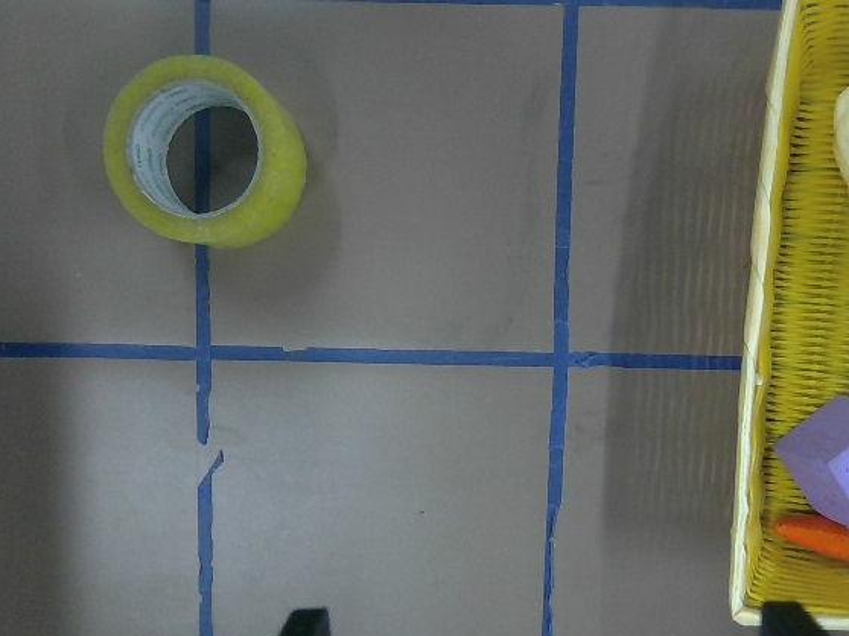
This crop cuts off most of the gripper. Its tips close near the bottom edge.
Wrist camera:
how far till the fingertips are even with the tape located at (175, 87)
(Unit: centimetres) -> 28.1 centimeters
Camera view: the tape left or right of the gripper? -> left
Compute the up-down displacement of the tape from the gripper's pointing axis in the gripper's own frame. (Unit: centimetres) -> 19.7 centimeters up
